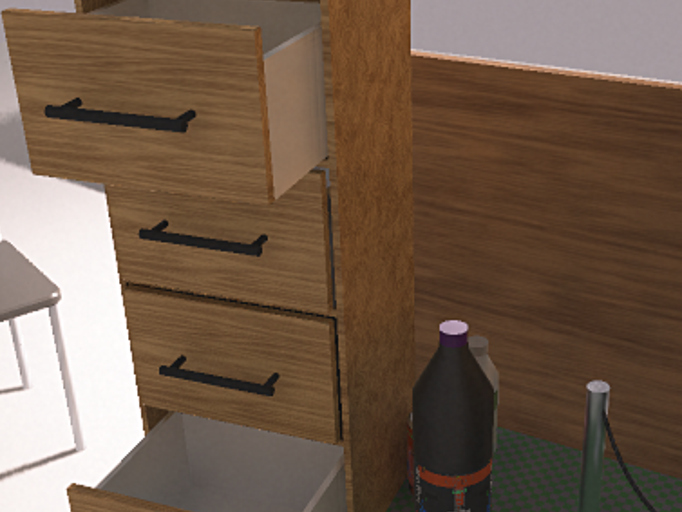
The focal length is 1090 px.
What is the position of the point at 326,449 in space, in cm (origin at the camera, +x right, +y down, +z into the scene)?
(-1.7, 22.8, 127.3)

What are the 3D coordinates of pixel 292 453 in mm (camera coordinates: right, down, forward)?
(-59, 237, 1297)

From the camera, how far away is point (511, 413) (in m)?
1.785

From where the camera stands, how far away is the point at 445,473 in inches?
45.35

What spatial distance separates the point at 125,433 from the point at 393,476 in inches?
66.42

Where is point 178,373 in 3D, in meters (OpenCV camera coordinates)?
(-0.176, 0.127, 1.178)

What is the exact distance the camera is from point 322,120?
103.6cm

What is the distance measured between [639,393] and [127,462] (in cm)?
80.7

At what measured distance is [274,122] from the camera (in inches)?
37.06

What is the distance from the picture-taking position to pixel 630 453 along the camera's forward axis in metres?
1.691

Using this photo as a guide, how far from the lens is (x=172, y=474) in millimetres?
1339

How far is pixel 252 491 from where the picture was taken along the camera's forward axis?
4.430ft

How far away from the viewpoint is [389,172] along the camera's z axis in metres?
1.185

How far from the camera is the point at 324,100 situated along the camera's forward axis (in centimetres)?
103.4
